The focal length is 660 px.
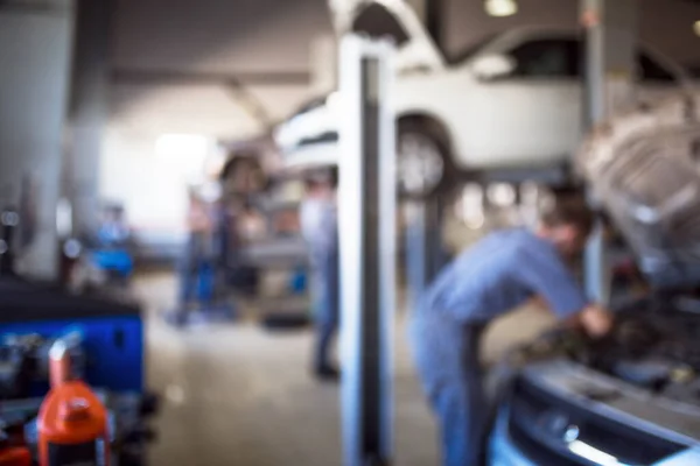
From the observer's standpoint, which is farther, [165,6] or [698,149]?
[165,6]

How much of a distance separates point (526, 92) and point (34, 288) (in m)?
3.87

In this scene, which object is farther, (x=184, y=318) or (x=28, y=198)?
(x=184, y=318)

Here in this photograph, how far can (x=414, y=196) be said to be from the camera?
201 inches

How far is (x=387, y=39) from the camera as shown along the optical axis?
2445 millimetres

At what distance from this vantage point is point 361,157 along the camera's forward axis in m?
2.37

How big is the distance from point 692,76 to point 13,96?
308 cm

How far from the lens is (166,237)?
11203 mm

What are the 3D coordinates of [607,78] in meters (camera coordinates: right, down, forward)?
(1.50, -0.90, 3.84)

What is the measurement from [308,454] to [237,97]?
8.10 metres

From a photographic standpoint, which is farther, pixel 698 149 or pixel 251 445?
pixel 251 445

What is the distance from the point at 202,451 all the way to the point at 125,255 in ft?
13.0

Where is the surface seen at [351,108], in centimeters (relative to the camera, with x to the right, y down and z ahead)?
(1, -45, 238)

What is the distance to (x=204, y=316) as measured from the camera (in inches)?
278

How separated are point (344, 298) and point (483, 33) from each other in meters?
2.09

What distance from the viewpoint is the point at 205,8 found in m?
6.36

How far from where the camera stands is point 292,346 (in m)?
5.93

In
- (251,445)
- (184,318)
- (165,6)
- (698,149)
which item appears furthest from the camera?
(184,318)

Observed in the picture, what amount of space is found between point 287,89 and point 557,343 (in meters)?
8.22

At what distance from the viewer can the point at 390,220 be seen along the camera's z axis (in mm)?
2434

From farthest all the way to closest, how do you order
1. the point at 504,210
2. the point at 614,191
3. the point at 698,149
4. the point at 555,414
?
1. the point at 504,210
2. the point at 614,191
3. the point at 698,149
4. the point at 555,414

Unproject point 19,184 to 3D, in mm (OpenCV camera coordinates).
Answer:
(-1484, -217, 2959)

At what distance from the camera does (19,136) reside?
2.91 meters
